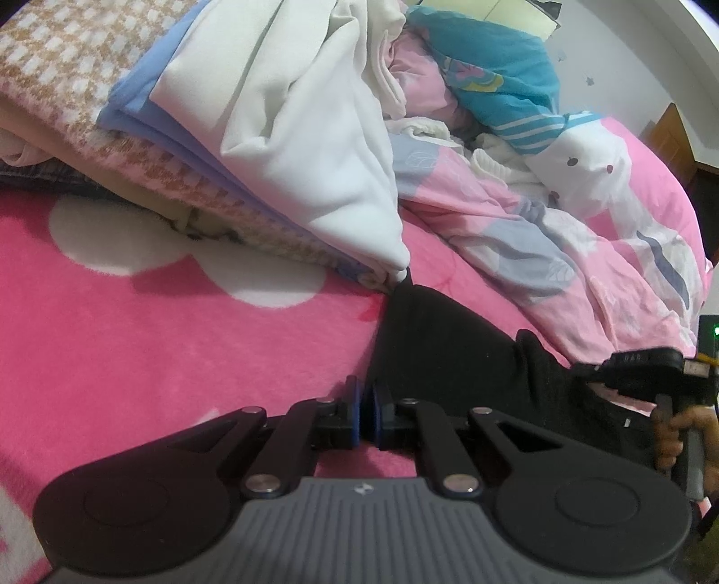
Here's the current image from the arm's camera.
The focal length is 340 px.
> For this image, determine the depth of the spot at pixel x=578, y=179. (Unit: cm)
approx. 51.6 cm
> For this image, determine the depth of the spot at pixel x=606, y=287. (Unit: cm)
approx. 43.6 cm
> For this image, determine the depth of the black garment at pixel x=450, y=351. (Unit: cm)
approx. 21.1 cm
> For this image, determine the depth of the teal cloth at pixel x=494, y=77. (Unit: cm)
approx. 48.9 cm
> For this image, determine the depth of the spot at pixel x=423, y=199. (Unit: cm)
approx. 38.0 cm
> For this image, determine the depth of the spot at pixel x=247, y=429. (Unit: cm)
approx. 8.2 cm
